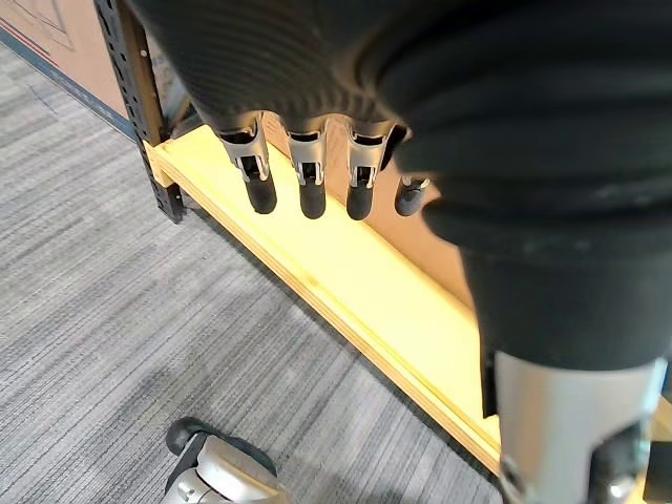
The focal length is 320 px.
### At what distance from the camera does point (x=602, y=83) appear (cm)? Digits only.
3.9

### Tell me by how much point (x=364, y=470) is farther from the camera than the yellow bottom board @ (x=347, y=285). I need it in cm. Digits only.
10.1

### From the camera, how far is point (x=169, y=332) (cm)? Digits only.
55.4

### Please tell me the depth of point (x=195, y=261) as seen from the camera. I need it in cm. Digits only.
61.4

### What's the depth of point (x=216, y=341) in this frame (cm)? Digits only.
57.1

